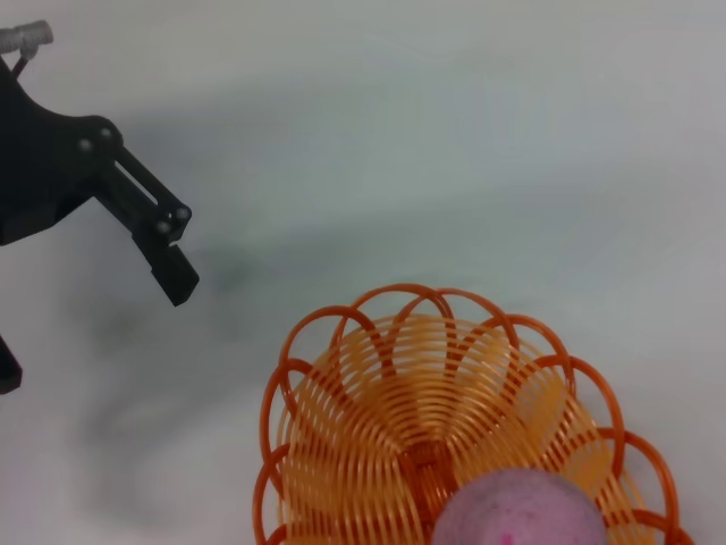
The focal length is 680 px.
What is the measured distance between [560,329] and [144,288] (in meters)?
0.195

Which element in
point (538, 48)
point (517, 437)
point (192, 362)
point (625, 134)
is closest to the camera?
point (517, 437)

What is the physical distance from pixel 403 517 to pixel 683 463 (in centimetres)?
10.8

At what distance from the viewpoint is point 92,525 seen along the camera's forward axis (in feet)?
0.848

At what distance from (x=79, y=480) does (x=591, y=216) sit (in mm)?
261

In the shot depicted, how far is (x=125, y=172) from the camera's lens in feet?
0.929

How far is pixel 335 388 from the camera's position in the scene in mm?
263

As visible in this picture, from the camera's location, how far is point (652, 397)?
0.916 ft

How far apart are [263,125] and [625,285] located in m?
0.224

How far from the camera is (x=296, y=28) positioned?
47.8 centimetres

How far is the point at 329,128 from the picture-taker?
405mm

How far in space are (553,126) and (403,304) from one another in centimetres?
15.5

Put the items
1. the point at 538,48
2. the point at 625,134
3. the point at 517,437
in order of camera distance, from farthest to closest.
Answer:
the point at 538,48 > the point at 625,134 > the point at 517,437

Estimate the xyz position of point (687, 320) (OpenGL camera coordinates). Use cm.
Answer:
(13.9, -2.0, -30.2)

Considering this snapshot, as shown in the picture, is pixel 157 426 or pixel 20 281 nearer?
pixel 157 426

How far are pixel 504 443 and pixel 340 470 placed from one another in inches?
2.42

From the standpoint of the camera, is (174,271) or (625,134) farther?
(625,134)

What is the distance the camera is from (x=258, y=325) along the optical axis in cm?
31.5

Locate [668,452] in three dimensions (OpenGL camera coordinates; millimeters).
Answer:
(114, -68, -264)

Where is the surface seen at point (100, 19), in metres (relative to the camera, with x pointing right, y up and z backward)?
(-0.194, 0.183, -0.500)

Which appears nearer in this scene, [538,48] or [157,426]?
[157,426]

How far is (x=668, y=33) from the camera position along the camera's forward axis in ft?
1.468

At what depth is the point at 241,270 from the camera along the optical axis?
1.104ft
